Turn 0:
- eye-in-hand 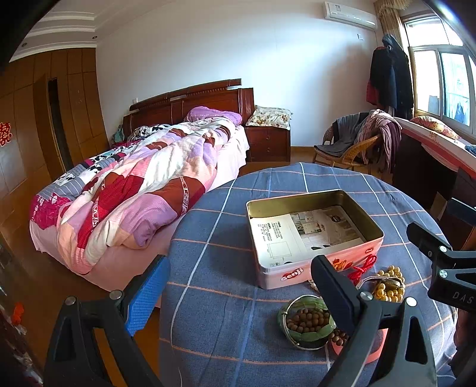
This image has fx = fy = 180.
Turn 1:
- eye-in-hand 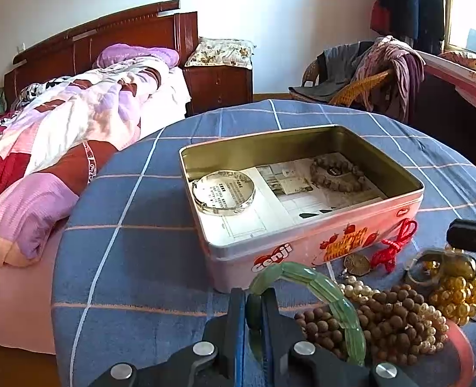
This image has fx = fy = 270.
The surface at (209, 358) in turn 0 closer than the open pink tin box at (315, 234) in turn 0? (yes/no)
Yes.
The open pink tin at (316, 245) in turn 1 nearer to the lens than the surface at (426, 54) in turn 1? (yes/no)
Yes.
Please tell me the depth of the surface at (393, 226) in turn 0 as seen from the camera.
271 mm.
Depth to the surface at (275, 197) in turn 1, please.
263 mm.
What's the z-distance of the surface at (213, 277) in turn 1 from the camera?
172 mm.
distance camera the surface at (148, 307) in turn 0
74 mm.
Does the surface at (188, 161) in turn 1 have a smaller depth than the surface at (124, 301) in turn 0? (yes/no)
No.
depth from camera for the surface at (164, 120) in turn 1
1224 mm.
